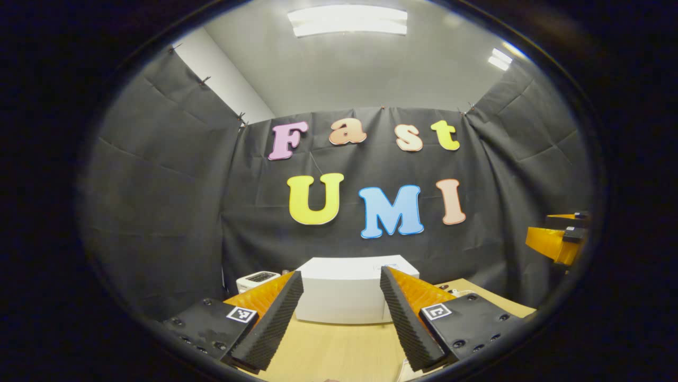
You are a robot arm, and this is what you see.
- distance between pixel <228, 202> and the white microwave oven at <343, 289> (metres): 0.972
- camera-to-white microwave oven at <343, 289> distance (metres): 0.472
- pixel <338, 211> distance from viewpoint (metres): 0.944
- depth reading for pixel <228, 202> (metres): 0.982
